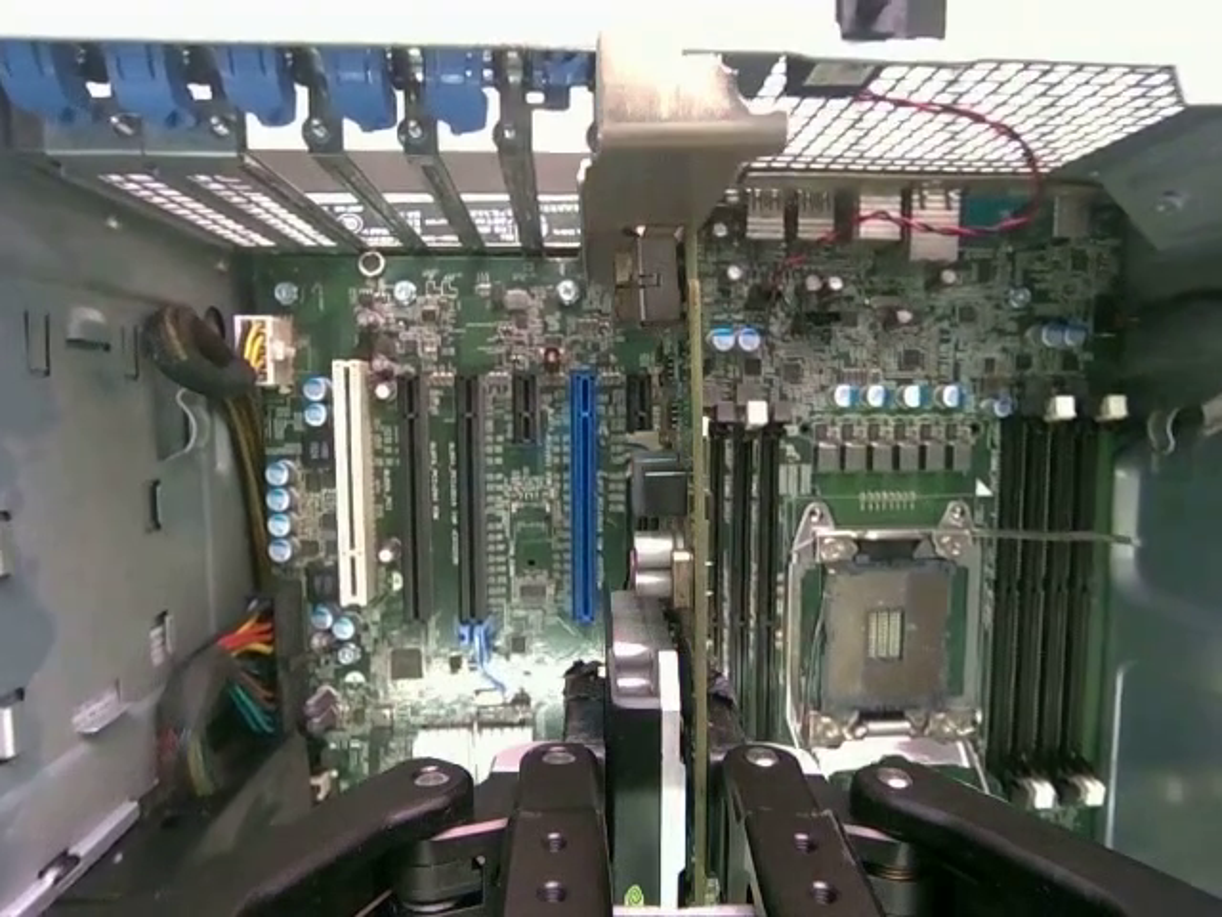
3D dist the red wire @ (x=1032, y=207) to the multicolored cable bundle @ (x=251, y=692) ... 312 mm.
